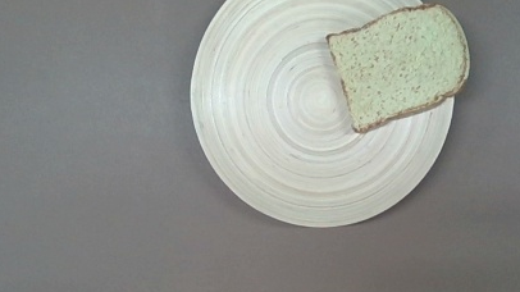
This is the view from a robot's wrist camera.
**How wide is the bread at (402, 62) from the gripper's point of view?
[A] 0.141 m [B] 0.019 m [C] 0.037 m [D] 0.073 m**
[A]

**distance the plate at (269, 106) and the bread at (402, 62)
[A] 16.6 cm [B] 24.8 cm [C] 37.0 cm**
[A]

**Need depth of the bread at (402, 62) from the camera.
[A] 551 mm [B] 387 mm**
[A]

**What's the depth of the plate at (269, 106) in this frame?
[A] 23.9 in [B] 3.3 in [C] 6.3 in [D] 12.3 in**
[A]

